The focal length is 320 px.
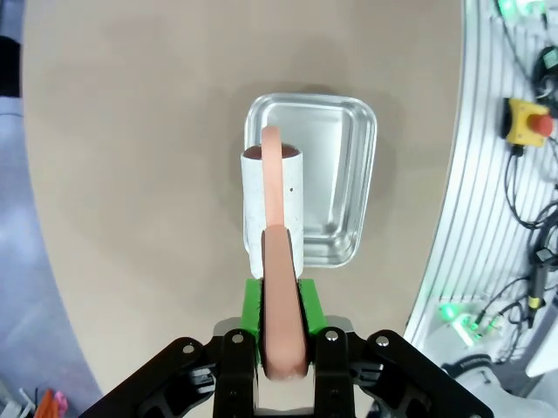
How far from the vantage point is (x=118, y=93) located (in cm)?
33.9

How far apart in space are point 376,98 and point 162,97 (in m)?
0.249

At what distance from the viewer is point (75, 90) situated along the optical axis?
1.100 ft

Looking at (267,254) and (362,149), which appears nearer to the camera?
(267,254)

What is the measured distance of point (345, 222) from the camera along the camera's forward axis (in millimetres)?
383

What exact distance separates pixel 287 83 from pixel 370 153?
0.122 metres

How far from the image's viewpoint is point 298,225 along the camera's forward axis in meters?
0.221

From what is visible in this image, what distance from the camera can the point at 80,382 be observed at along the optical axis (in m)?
1.926

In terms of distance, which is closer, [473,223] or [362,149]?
[362,149]

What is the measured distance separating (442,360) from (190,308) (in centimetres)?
52.9

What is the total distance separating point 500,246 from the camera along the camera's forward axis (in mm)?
562

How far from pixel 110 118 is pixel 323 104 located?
0.263 meters

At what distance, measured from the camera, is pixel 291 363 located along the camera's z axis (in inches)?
4.08

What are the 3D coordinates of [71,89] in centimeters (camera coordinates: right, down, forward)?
(-27.5, -16.6, 33.4)

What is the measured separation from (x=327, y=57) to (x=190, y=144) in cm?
18.7

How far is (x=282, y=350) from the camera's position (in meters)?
0.106

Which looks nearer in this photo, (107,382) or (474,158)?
(474,158)

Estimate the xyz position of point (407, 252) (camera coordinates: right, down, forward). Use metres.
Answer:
(0.177, 0.052, 0.408)

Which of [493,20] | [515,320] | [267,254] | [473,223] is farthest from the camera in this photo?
[515,320]

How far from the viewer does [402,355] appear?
9.2 cm

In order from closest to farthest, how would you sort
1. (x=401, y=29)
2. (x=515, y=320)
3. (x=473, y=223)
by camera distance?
(x=401, y=29) < (x=473, y=223) < (x=515, y=320)

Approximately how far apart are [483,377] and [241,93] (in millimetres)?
646

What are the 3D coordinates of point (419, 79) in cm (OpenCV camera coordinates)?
(16.6, -15.7, 32.3)
